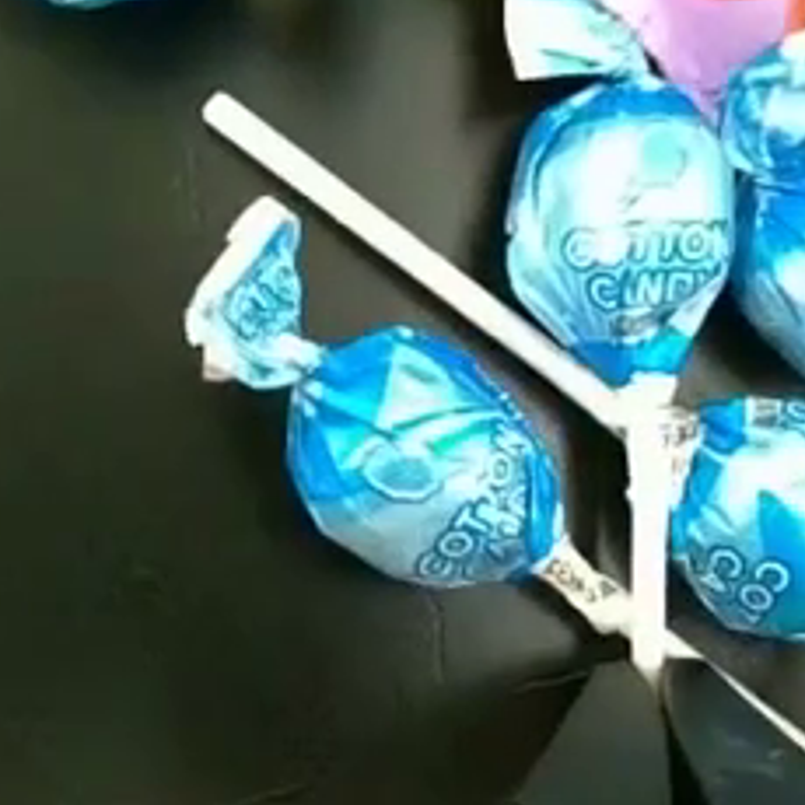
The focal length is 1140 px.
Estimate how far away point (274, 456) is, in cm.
10.7
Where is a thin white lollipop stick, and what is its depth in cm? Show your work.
Position in the image: (236, 120)
Endpoints: (206, 101), (620, 413)
Size in pixels = sqrt((620 - 206)^2 + (413 - 101)^2) = 518 px
Actual size ≈ 4.7 cm
Distance = focal length * actual size / size in pixels = 1140 * 4.7 / 518 = 10.3 cm
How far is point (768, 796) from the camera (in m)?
0.077
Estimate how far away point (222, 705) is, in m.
0.107
